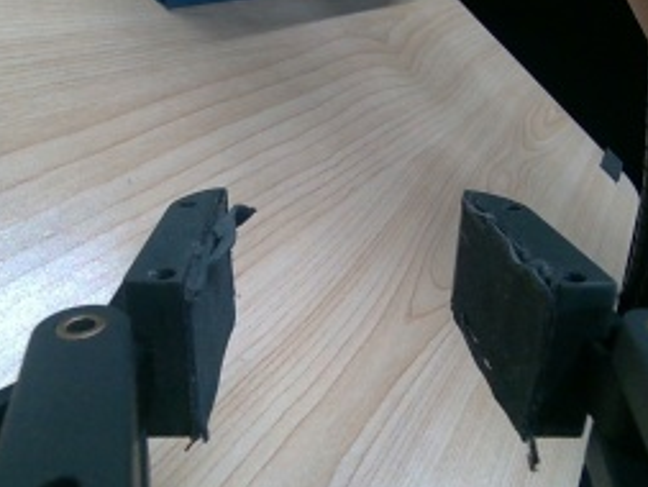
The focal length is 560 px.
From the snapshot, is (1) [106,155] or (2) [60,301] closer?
(2) [60,301]

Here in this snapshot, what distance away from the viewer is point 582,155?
46.5 centimetres

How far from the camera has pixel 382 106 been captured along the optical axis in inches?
12.57

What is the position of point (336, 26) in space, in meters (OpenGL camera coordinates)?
(0.008, 0.133, -0.341)

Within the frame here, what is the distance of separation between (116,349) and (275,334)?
4.80 inches

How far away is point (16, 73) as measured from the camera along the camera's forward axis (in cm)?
18.7

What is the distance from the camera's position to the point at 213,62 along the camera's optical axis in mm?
252

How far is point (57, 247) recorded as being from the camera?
0.16 meters

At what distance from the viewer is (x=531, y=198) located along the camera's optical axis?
36.2cm

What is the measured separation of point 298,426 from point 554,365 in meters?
0.11

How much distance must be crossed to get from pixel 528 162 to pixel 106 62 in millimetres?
290

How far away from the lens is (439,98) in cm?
36.8

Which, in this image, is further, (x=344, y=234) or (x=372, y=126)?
(x=372, y=126)

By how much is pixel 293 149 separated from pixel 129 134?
0.246 ft

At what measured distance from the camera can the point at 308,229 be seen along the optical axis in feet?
0.74

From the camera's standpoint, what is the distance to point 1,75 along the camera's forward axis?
183 mm

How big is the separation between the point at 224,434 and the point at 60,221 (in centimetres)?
8.0

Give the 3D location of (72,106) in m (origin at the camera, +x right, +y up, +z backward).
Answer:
(-0.088, 0.048, -0.193)

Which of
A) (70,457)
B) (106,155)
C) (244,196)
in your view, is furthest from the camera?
(244,196)

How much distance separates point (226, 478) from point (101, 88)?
5.70 inches

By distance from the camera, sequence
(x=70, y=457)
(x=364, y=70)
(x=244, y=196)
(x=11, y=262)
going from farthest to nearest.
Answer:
(x=364, y=70) > (x=244, y=196) > (x=11, y=262) > (x=70, y=457)

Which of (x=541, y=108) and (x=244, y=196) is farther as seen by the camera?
(x=541, y=108)

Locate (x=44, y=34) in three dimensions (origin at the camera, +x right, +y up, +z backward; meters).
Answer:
(-0.104, 0.078, -0.204)
